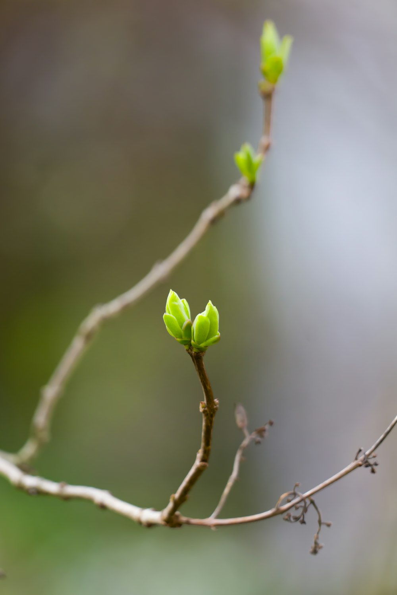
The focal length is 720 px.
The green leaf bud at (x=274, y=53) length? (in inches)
0.7 inches

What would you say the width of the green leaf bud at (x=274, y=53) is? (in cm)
0.8 centimeters

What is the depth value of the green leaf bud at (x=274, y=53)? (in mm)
191 millimeters

